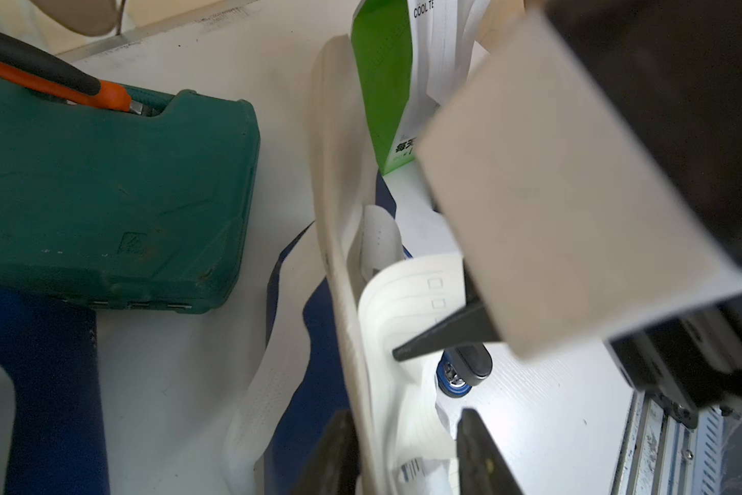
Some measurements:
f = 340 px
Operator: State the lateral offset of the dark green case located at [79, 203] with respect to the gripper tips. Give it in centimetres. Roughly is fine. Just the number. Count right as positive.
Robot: -24
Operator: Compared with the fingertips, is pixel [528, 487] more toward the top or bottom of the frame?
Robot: bottom
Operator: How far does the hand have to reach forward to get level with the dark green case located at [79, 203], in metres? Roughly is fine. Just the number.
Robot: 0.17
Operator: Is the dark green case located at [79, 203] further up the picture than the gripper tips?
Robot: yes
